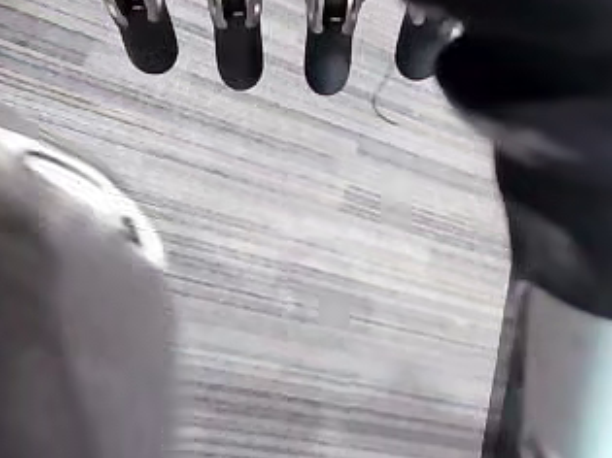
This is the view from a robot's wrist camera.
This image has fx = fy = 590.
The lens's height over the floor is 23.4 inches.
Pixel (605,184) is 21.6 inches above the floor.
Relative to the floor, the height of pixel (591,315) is 21.2 inches.
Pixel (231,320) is 0.0 inches above the floor.
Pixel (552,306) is 21.0 inches above the floor.
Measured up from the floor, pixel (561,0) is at 21.8 inches.
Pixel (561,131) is 21.6 inches above the floor.
